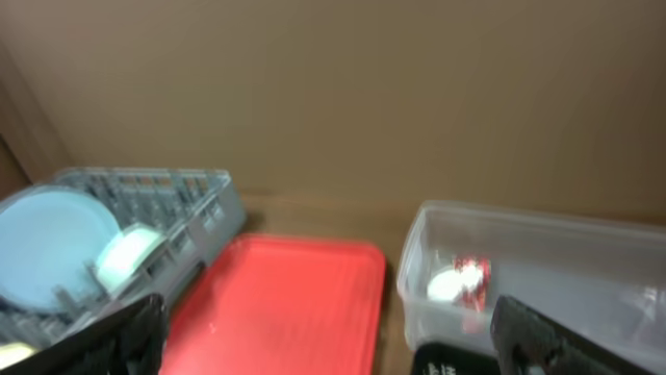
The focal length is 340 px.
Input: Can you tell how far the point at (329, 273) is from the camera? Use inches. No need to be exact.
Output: Looks like 22 inches.
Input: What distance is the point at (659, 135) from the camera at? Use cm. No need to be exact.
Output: Depth: 51 centimeters.
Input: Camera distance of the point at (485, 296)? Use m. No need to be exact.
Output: I'd say 0.46 meters.
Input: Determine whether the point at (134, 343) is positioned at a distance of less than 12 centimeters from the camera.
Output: Yep.
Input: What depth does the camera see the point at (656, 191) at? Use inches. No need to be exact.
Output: 22 inches or so.
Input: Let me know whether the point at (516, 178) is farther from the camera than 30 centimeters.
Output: Yep.
